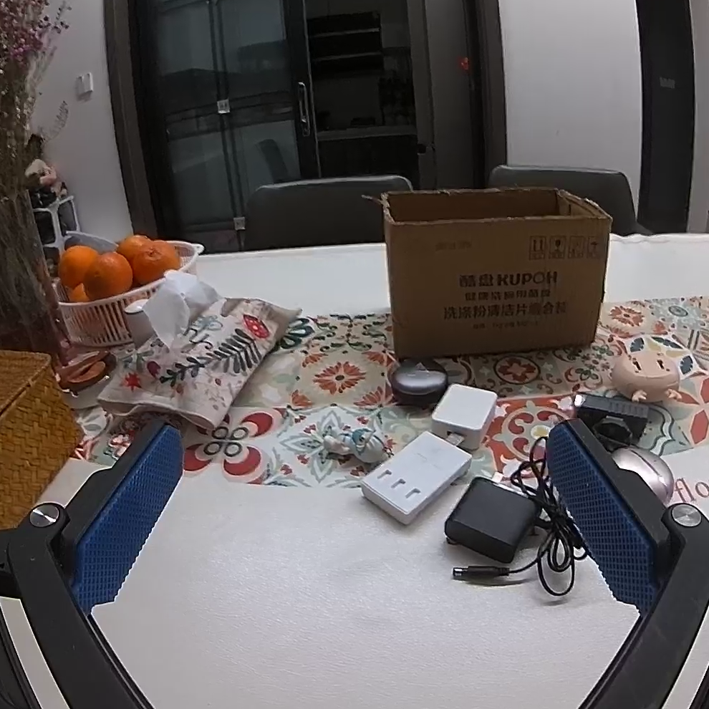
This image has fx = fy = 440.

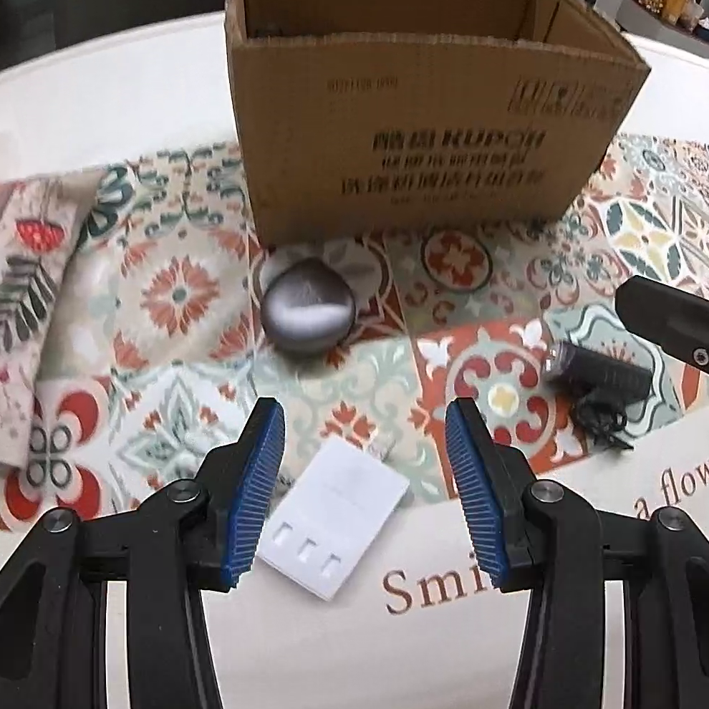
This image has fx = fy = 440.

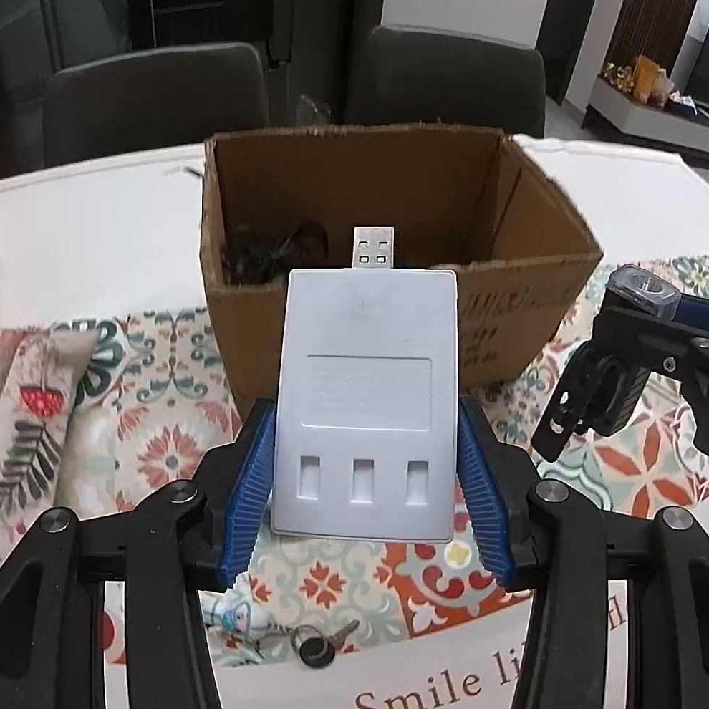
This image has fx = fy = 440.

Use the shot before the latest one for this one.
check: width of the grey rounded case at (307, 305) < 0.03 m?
no
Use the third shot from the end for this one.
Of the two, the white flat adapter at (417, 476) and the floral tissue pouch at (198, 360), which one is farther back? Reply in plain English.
Between the white flat adapter at (417, 476) and the floral tissue pouch at (198, 360), the greater distance from the camera belongs to the floral tissue pouch.
